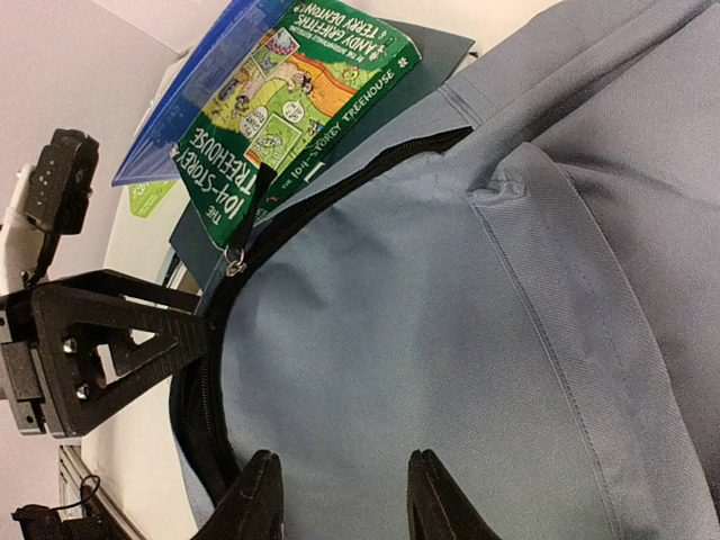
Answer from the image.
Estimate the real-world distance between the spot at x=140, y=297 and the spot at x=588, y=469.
Just about 0.251 m.
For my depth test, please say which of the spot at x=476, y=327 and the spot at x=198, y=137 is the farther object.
The spot at x=198, y=137 is the more distant one.
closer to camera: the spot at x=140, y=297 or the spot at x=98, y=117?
I'd say the spot at x=140, y=297.
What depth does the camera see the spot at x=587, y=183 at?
It's roughly 0.151 m from the lens.
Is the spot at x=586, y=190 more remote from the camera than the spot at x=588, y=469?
Yep.
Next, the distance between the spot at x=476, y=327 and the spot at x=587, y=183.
My estimate is 0.086 m.
